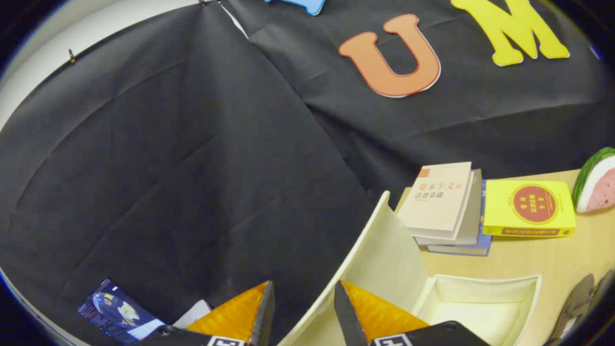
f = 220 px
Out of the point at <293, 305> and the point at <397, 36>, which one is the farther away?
point at <293, 305>
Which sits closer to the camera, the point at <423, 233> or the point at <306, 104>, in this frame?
point at <423, 233>
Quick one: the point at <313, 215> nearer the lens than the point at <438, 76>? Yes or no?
no
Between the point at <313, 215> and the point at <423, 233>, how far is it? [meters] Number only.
0.583
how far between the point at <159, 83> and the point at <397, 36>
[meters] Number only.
0.992
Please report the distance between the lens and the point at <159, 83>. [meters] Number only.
0.743
